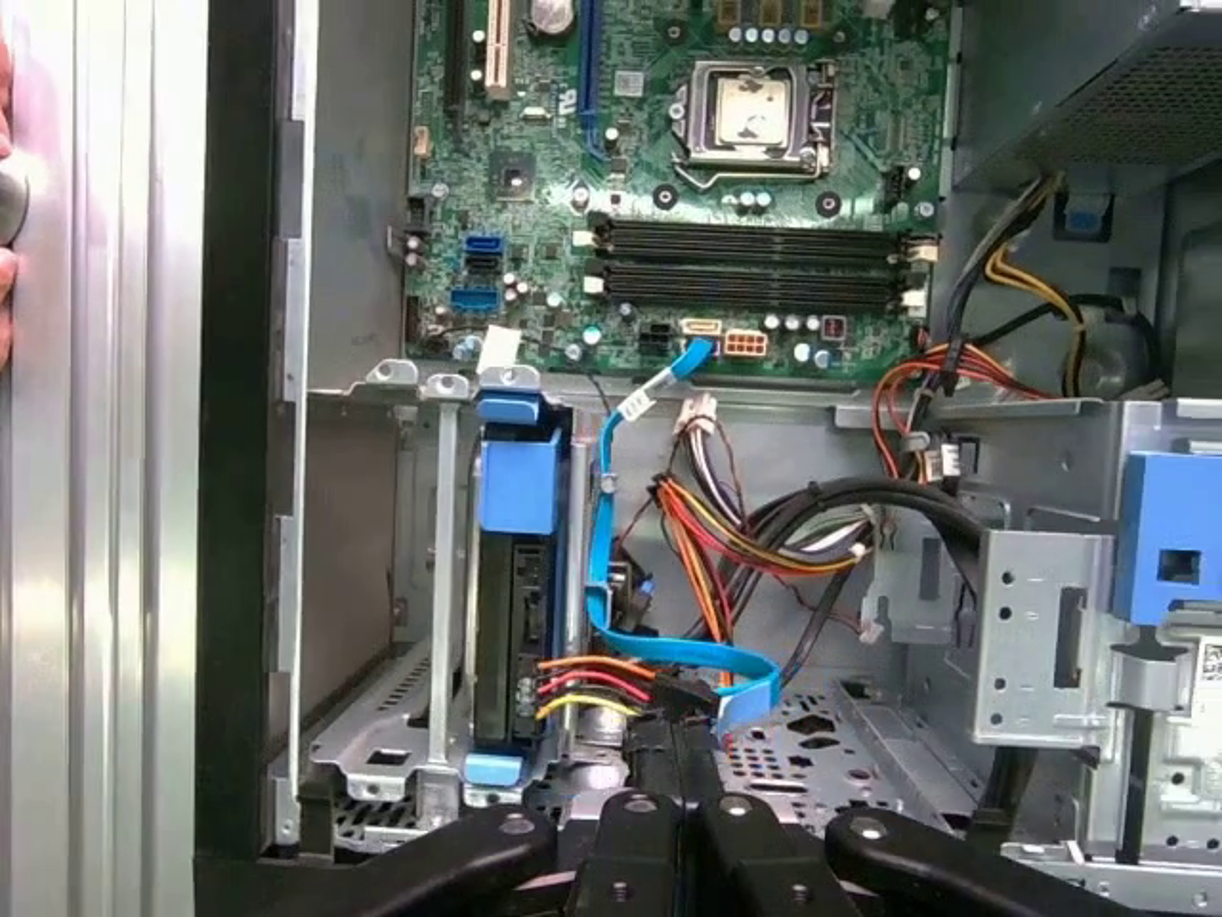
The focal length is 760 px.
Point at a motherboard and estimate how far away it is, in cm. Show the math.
Position in the image: (646, 176)
Edge pixels: (412, 170), (939, 195)
Size in the image = √((939 − 412)² + (195 − 170)²) = 528 px
True size ≈ 24.4 cm
Distance = focal length × true size ÷ size in the image = 760 × 24.4 ÷ 528 = 35.1 cm
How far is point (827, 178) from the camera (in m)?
0.345
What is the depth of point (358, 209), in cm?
30.3
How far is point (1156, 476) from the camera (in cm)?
19.6
